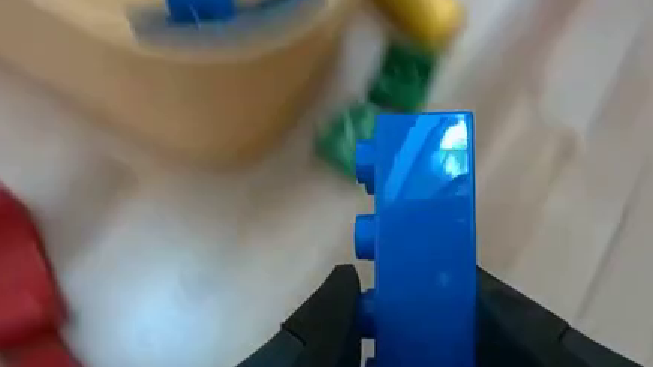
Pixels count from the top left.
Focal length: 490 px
<question>Check whether point x=53, y=48 lies at a greater depth than the blue block @ x=421, y=280. Reply YES or NO.</question>
<answer>YES</answer>
<question>distance camera point x=8, y=69
(in centimeters) Round it.</question>
<answer>25cm</answer>
<question>I need the depth offset of point x=542, y=180 relative to point x=53, y=2, please. (in centimeters) Round it.</question>
<answer>14cm</answer>
<question>Which is the more distant of point x=444, y=294 and point x=123, y=325?</question>
<answer>point x=123, y=325</answer>
<question>Distance, the blue block @ x=421, y=280 to point x=8, y=69 (centimeters)? Round it.</question>
<answer>25cm</answer>
<question>Depth estimate for point x=147, y=238, please. (in centimeters) Round it.</question>
<answer>23cm</answer>
